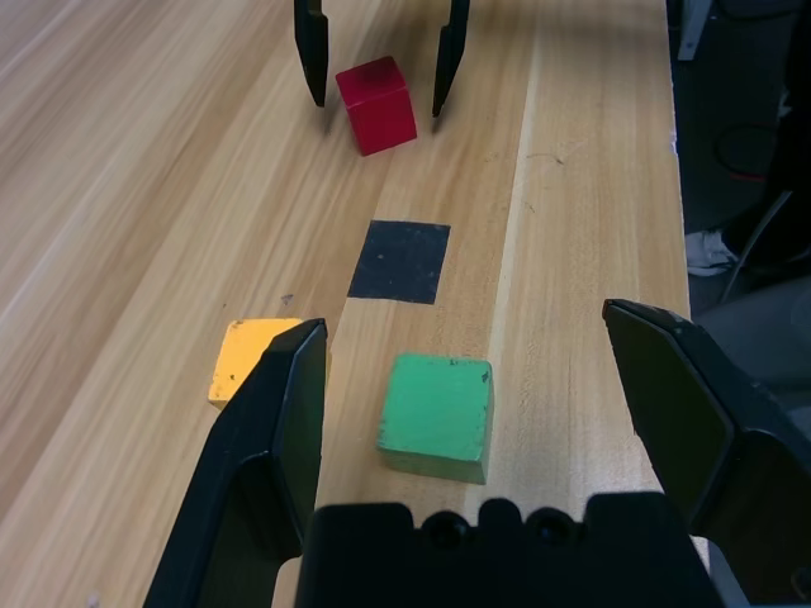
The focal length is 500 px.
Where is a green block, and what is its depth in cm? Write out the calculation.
Position in the image: (437, 412)
Edges: (382, 411), (491, 423)
Span in pixels = √((491 - 382)² + (423 - 411)²) = 110 px
True span ≈ 4.2 cm
Distance from the camera = focal length · true span / span in pixels = 500 · 4.2 / 110 = 19.1 cm
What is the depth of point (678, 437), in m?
0.090
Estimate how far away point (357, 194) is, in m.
0.317
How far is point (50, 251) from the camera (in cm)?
33.4
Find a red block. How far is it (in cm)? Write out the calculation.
Position in the image: (373, 88)
Edges: (365, 65), (392, 145)
Span in pixels = √((392 - 365)² + (145 - 65)²) = 84 px
True span ≈ 5.4 cm
Distance from the camera = focal length · true span / span in pixels = 500 · 5.4 / 84 = 32.1 cm
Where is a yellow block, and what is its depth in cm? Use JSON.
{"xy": [249, 336], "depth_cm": 22.4}
